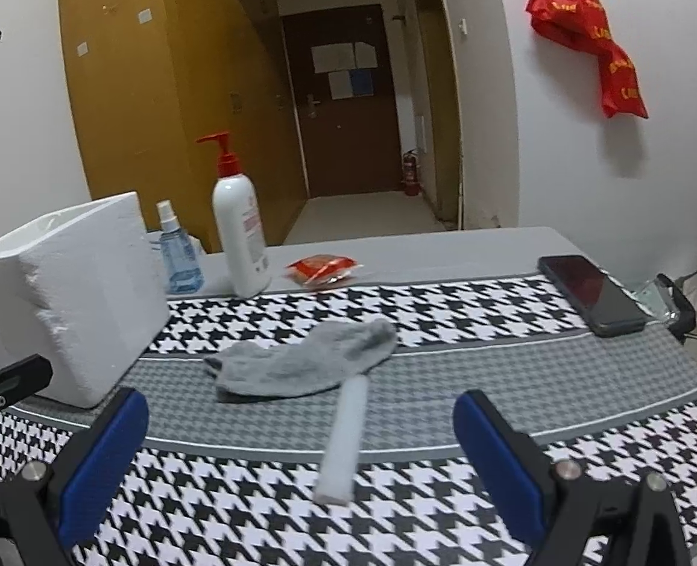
Operator: How much distance separates the camera from the blue spray bottle at (x=178, y=260) in cm? Number only.
Robot: 46.2
Operator: Looking at this photo, what's the depth of the white foam box at (x=70, y=296) in cm? Number only.
Robot: 24.9
Operator: I need to know: is the grey sock at (x=305, y=360) over 10 cm from the camera? Answer yes or no.
Robot: Yes.
Operator: What's the distance from my viewpoint to the spot at (x=329, y=450) in cm? Number only.
Robot: 22.3
Operator: Find the distance between the white foam stick at (x=346, y=438) and the camera. Report lengths in cm. Number only.
Robot: 23.0
